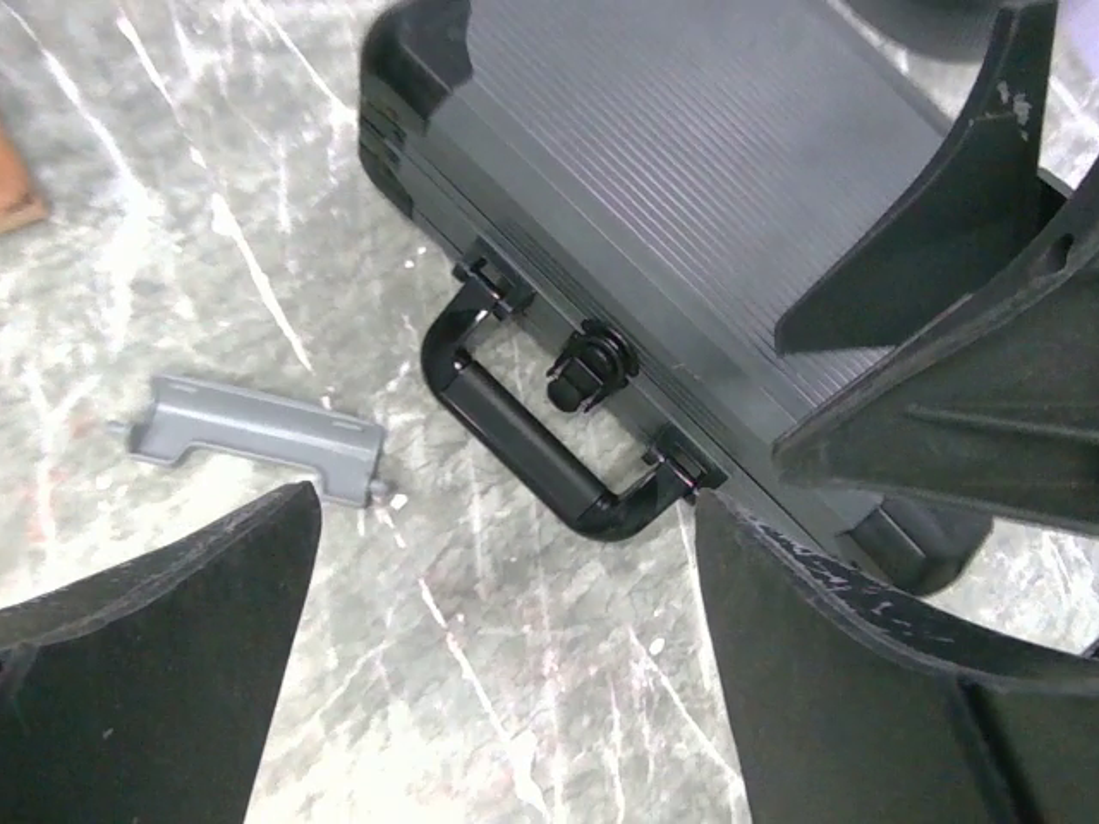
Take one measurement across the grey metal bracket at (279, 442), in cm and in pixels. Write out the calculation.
True size ≈ 10.5 cm
Opposite edges: (143, 412), (376, 464)
Apparent size = √((376 − 143)² + (464 − 412)²) = 239 px
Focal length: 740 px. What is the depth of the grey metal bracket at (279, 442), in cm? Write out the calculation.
Distance = focal length × true size / apparent size = 740 × 10.5 / 239 = 32.5 cm
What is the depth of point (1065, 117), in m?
0.522
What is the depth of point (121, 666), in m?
0.080
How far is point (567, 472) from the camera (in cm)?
34.7
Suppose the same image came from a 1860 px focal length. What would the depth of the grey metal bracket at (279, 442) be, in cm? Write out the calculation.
Distance = focal length × true size / apparent size = 1860 × 10.5 / 239 = 81.7 cm
